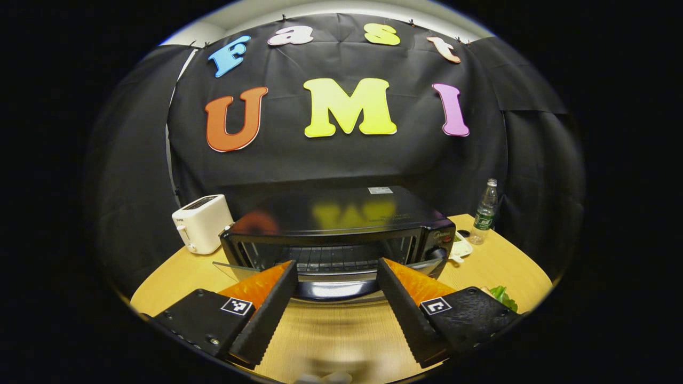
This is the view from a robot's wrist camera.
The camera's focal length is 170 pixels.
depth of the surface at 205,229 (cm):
38
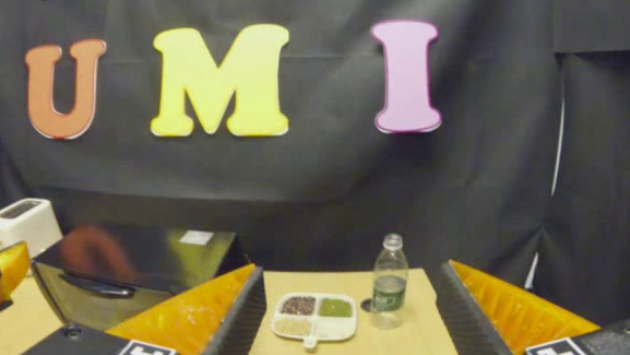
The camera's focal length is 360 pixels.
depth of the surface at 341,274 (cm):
81
